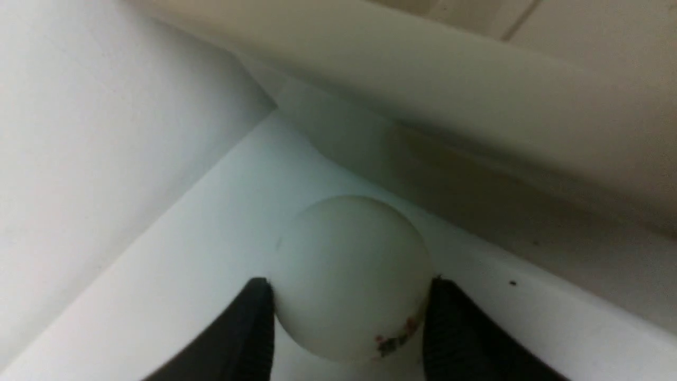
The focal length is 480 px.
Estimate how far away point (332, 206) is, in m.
0.116
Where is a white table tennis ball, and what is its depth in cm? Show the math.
Location: (351, 277)
Edge pixels: (331, 359), (370, 199)
Size in pixels = sqrt((370 - 331)**2 + (359 - 199)**2) = 165 px
Actual size ~ 3.8 cm
Distance from the camera = focal length * actual size / size in pixels = 480 * 3.8 / 165 = 11.1 cm
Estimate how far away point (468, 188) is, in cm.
11.5
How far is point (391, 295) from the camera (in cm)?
10.6
